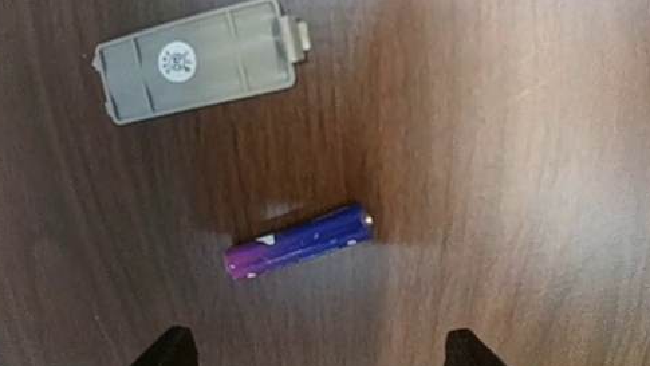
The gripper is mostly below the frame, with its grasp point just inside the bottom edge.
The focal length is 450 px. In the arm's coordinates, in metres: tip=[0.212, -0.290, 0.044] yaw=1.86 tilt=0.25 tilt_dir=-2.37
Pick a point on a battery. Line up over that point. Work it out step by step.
Battery: at (346, 227)
Spot straight below the gripper: (334, 271)
Gap right in the picture ~ 0.004 m
Gap up in the picture ~ 0.019 m
Picture right, in the arm's axes = (cos(yaw), sin(yaw)) = (cos(1.86), sin(1.86)) = (-0.285, 0.958)
Picture up, in the arm's axes = (-sin(yaw), cos(yaw)) = (-0.958, -0.285)
Move = gap right * picture right + gap up * picture up = 0.004 * (-0.285, 0.958) + 0.019 * (-0.958, -0.285) = (-0.019, -0.002) m
Target = tip + move = (0.212, -0.290) + (-0.019, -0.002) = (0.193, -0.292) m
Length of the move = sqrt((-0.019)**2 + (-0.002)**2) = 0.019 m
Already lined up (within 0.02 m)? 0.019 < 0.02, so yes
